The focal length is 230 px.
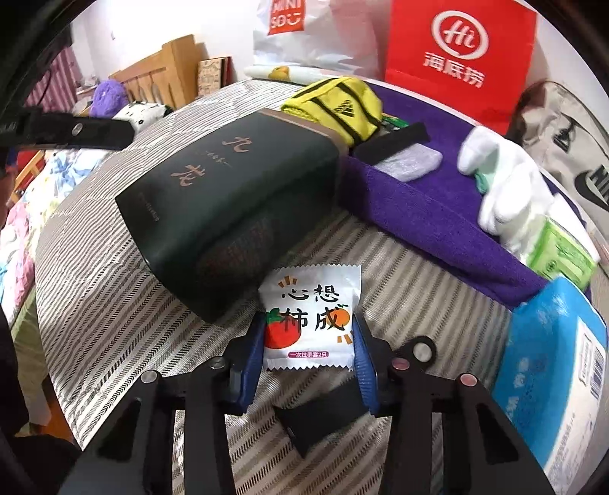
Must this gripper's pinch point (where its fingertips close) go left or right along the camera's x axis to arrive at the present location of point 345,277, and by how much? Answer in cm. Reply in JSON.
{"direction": "right", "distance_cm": 1.9}

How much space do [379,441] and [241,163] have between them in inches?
6.19

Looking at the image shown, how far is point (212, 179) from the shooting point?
96mm

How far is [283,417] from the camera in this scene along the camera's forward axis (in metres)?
0.10

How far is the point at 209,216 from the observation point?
8.6cm

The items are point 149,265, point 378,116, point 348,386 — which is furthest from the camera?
point 378,116

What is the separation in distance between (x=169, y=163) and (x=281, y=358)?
12.1 cm

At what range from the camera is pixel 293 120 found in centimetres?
12.7

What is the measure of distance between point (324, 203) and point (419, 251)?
0.07m

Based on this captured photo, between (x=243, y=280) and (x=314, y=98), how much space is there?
0.522 ft

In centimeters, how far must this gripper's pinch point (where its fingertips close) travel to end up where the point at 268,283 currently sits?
3.3

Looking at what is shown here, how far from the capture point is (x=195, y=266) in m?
0.09

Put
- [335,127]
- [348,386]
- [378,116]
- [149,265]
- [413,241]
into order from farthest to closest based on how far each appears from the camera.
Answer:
[378,116] > [335,127] > [413,241] > [348,386] > [149,265]

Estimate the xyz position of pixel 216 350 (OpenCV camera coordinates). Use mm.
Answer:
(-52, 52, 117)

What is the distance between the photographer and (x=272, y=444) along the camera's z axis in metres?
0.09

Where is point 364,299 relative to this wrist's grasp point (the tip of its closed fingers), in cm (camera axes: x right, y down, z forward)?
(3.1, -1.3, 0.5)

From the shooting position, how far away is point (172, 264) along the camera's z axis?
78 mm

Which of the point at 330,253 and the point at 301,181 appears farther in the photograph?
the point at 330,253

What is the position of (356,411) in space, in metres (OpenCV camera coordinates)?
(0.024, 0.078, 0.100)

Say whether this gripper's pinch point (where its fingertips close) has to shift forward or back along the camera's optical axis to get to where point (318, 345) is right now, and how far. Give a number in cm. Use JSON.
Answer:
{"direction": "back", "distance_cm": 2.6}

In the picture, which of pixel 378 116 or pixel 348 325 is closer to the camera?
pixel 348 325

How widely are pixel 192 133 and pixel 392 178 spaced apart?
0.877 feet

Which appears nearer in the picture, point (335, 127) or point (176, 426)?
point (176, 426)

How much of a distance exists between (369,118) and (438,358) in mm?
211

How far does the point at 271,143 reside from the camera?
112 millimetres

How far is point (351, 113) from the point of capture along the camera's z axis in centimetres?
18.1

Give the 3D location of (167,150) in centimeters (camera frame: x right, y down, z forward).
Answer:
(-17.9, -13.7, 23.2)
